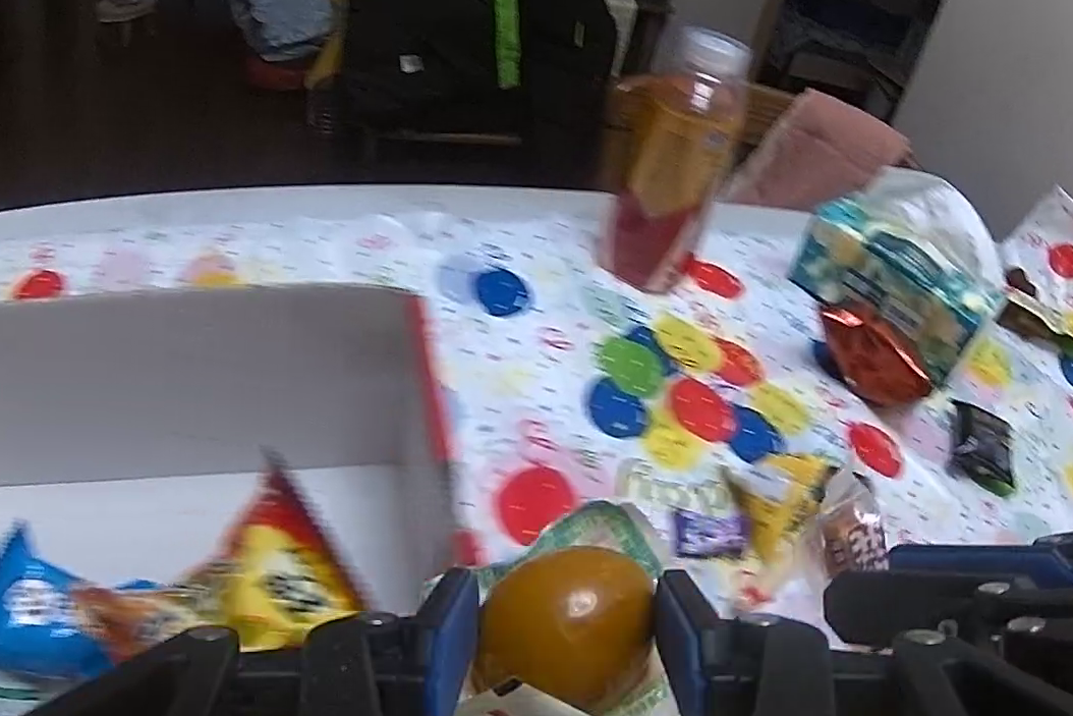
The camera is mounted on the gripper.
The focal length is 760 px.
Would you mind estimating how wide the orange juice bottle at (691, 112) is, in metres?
0.065 m
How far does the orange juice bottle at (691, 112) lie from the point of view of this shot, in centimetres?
44.9 cm
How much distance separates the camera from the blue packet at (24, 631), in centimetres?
21.7 cm
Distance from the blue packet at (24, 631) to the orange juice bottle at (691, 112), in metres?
0.449 m
